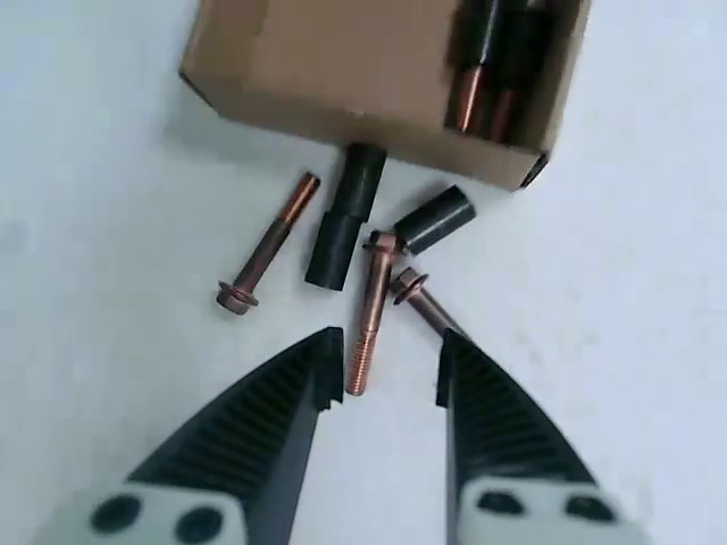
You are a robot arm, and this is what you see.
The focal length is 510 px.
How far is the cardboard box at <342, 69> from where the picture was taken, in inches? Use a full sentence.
The cardboard box at <342, 69> has a depth from the camera of 9.4 inches.
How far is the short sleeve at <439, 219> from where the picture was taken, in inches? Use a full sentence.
The short sleeve at <439, 219> has a depth from the camera of 8.4 inches.
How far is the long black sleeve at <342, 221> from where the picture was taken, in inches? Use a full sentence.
The long black sleeve at <342, 221> has a depth from the camera of 8.6 inches.
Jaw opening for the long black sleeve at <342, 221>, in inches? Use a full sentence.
Side to side, the width of the long black sleeve at <342, 221> is about 0.6 inches.
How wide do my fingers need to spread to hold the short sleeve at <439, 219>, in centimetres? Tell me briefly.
Edge to edge, the short sleeve at <439, 219> spans 1.6 centimetres.
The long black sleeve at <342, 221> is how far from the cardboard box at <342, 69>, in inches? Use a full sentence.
Taking depth into account, the cardboard box at <342, 69> and the long black sleeve at <342, 221> are 3.0 inches apart.
